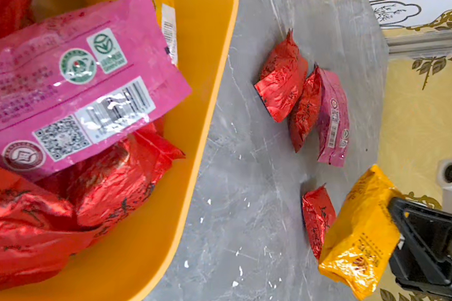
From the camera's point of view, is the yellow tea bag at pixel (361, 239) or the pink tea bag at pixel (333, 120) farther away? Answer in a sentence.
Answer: Of the pair the pink tea bag at pixel (333, 120) and the yellow tea bag at pixel (361, 239), the one farther out is the pink tea bag.
